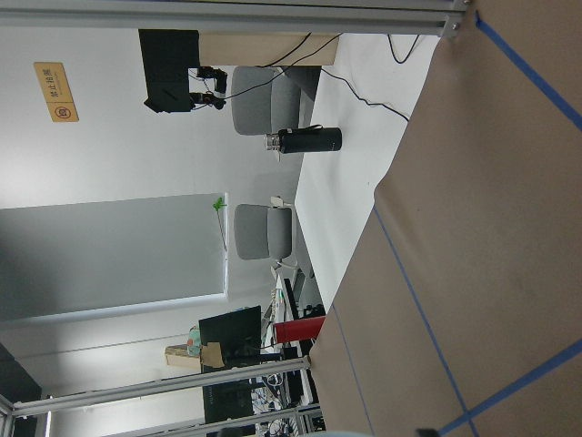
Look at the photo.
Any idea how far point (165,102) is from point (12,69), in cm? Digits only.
170.7

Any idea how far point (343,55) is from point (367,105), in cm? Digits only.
22.1

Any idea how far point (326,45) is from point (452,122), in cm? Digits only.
74.0

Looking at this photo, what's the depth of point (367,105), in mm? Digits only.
1061

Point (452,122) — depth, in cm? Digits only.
57.2

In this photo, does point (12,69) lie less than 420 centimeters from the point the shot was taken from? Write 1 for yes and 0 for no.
1

